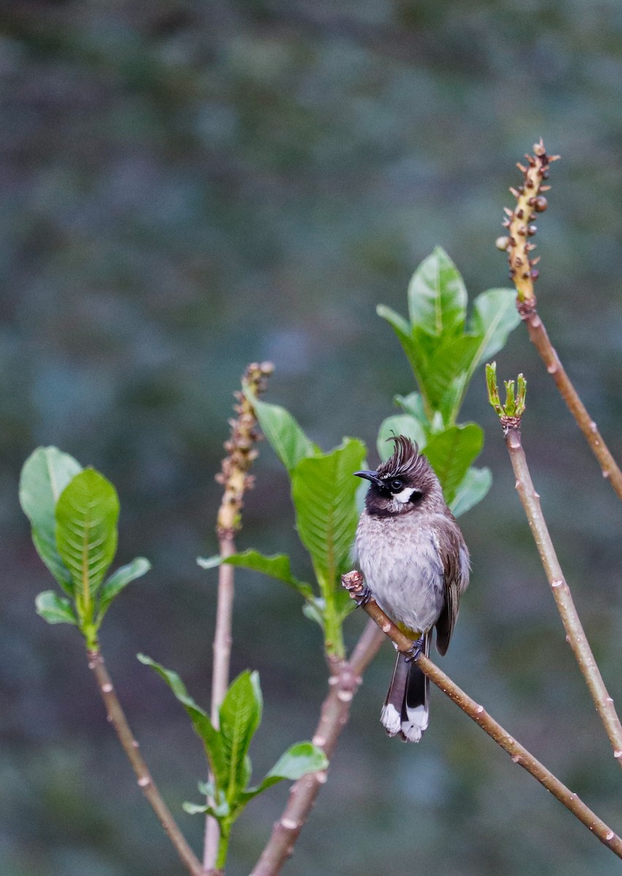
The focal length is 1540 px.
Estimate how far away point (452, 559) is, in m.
0.983
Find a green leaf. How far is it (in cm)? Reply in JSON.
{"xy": [44, 501], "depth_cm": 83.2}
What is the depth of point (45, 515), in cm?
83.0
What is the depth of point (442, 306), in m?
0.906
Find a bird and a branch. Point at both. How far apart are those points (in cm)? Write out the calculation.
Bird: pixel (411, 571), depth ≈ 98.3 cm
Branch: pixel (227, 547), depth ≈ 82.0 cm
Offset in the image plane ≈ 11.1 cm
Depth offset = 98.3 - 82.0 = 16.3 cm
Distance = √(offset in the image plane² + depth offset²) = √(11.1² + 16.3²) = 19.7 cm
